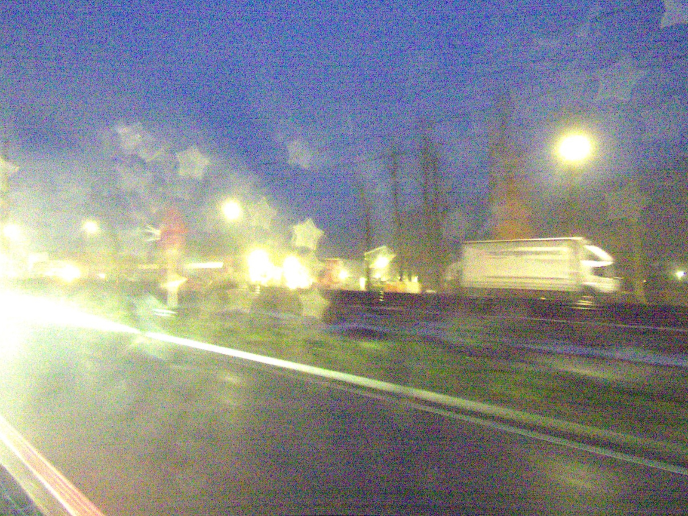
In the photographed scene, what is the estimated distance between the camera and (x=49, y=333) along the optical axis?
9586 mm

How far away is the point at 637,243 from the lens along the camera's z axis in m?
32.1

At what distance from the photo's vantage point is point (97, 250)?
76.6 metres

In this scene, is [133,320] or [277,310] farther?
[277,310]

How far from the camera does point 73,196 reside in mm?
37535

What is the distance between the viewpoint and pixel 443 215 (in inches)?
2341

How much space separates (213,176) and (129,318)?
4071mm

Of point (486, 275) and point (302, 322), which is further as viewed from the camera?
point (486, 275)

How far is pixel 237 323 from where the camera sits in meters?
9.75

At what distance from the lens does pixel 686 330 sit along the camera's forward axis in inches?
278

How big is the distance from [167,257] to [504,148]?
70.2 meters

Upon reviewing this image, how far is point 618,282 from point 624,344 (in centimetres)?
2095

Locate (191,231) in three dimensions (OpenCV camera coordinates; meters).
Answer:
(-3.96, -0.66, 11.09)

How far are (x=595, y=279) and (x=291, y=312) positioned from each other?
68.0 feet

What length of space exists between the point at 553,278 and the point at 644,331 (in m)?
20.5

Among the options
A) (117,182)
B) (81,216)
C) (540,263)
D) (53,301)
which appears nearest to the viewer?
(117,182)

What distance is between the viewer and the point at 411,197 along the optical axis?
55419mm

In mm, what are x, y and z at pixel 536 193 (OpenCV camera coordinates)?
(2826, -921, 6358)

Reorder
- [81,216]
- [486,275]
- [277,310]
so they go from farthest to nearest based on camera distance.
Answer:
[81,216]
[486,275]
[277,310]

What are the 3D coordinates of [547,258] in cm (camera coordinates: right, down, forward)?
(1255, 4, 2681)

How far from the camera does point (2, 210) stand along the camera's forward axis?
33328 millimetres

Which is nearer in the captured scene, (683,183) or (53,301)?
(53,301)

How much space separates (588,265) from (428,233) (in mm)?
29120
